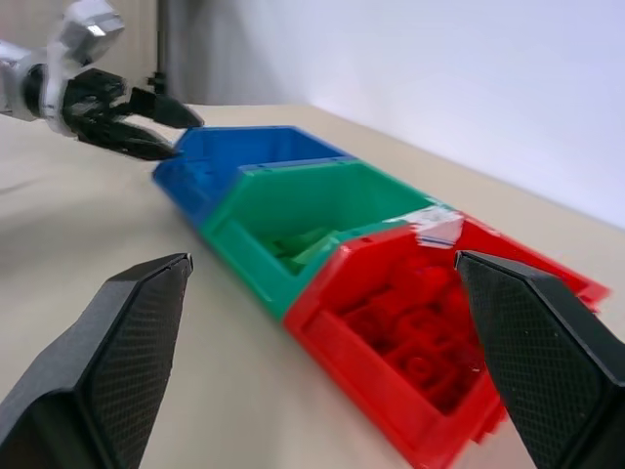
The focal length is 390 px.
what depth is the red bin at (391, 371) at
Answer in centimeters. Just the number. 20.5
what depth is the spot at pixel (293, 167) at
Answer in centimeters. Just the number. 33.9
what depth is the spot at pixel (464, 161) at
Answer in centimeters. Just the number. 72.3
